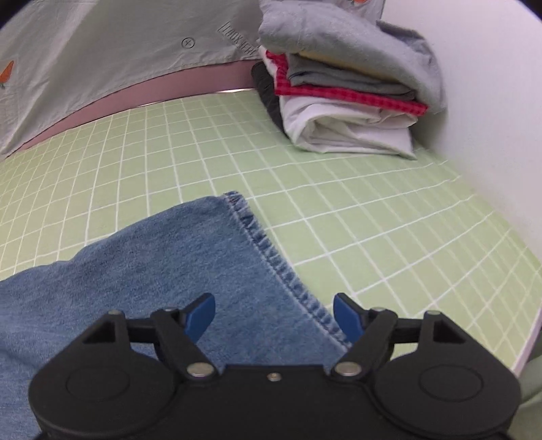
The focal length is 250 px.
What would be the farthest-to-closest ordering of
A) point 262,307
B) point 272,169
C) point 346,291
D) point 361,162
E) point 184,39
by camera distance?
point 184,39
point 361,162
point 272,169
point 346,291
point 262,307

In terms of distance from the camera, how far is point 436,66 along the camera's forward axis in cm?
32.1

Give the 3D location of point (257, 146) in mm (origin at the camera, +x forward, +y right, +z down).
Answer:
(344, -27, -125)

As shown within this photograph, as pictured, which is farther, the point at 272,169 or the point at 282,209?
the point at 272,169

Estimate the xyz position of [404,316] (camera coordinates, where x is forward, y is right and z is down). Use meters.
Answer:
(0.196, 0.113, 0.073)

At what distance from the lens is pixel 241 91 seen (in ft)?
1.644

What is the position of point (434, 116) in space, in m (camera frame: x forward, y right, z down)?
(0.385, 0.310, -0.231)

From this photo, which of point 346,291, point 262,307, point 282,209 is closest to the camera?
point 262,307

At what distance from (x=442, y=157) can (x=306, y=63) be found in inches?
12.41

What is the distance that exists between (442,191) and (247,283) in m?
0.332

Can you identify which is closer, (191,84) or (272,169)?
(272,169)

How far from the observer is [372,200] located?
0.293 m

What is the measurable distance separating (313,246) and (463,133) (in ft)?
1.235

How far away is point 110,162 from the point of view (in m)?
0.297

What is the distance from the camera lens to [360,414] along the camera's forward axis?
40 mm

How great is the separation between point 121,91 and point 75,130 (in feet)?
0.424

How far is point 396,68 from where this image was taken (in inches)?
10.66

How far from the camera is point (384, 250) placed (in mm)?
243

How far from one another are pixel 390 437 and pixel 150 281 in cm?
20.0

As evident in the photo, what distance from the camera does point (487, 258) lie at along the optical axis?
0.252 metres

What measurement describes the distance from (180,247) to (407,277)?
21.5cm

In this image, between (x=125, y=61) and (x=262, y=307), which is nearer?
(x=262, y=307)

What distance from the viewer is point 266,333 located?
0.170 metres
